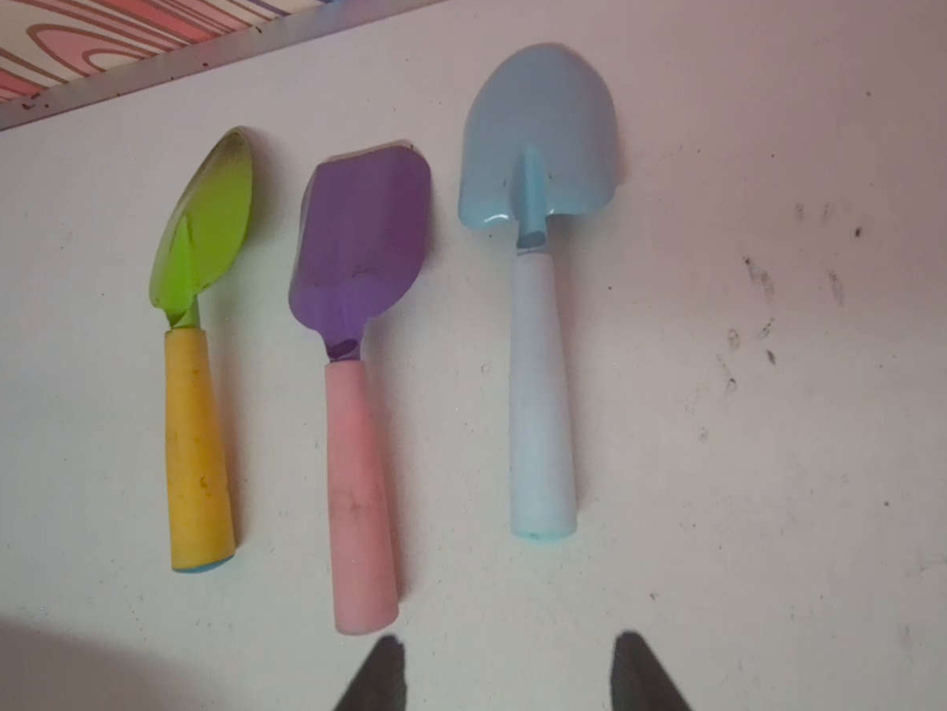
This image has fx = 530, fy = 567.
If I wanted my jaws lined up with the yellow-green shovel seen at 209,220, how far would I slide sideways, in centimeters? left 14.5 cm
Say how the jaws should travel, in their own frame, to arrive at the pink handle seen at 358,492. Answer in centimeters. left 6.0 cm, down 5.1 cm, forward 10.6 cm
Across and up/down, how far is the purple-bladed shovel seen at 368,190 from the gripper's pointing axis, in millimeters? left 65 mm, up 43 mm
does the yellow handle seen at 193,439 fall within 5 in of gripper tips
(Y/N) N
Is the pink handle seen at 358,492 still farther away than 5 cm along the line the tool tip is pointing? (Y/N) Y
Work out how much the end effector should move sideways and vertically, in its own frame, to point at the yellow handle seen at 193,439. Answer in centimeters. left 14.0 cm, down 4.8 cm
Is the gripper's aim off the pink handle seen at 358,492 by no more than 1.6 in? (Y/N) N
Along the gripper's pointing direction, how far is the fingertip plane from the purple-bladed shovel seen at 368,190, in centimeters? 19.0 cm
